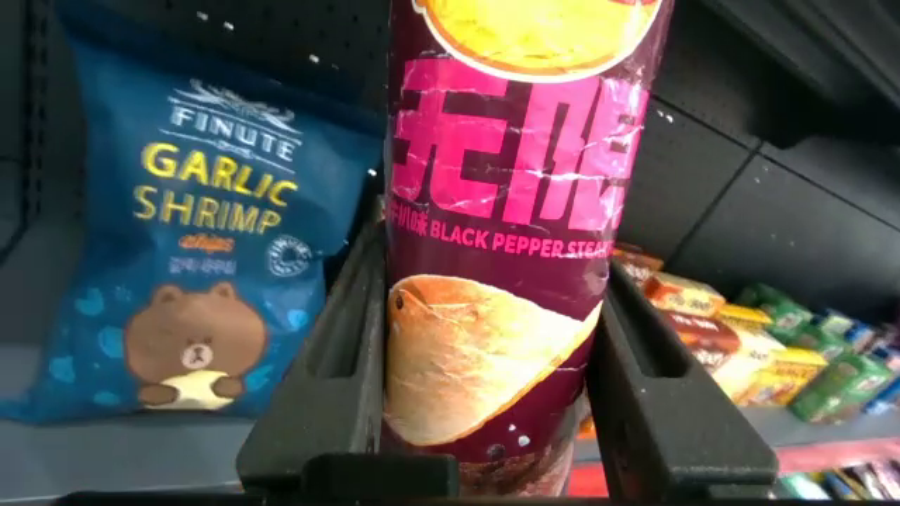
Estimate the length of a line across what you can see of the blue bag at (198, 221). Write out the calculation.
True size ≈ 22.4 cm
Edges: (171, 408), (222, 62)
Size in the image = √((222 - 171)² + (408 - 62)²) = 350 px
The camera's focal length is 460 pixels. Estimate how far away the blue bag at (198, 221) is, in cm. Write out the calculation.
Depth = focal length × true size / size in the image = 460 × 22.4 / 350 = 29.4 cm
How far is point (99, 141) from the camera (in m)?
0.253
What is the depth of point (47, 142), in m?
0.379
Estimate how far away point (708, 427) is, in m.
0.072
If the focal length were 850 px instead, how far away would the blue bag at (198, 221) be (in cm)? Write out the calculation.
Depth = focal length × true size / size in the image = 850 × 22.4 / 350 = 54.4 cm
